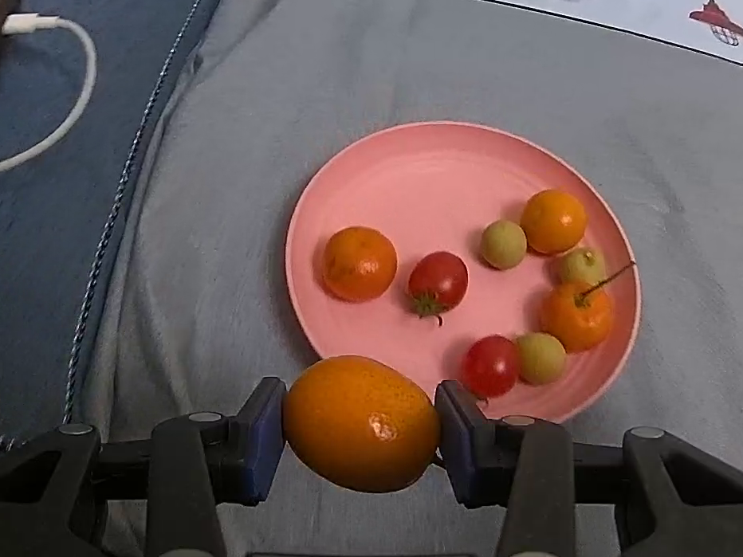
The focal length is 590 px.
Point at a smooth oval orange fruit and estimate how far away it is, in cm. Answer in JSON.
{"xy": [360, 422], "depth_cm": 12.5}
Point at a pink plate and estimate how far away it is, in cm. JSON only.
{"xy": [426, 186], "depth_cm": 35.8}
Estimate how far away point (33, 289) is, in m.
0.218
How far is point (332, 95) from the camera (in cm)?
40.2
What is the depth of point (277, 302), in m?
0.312
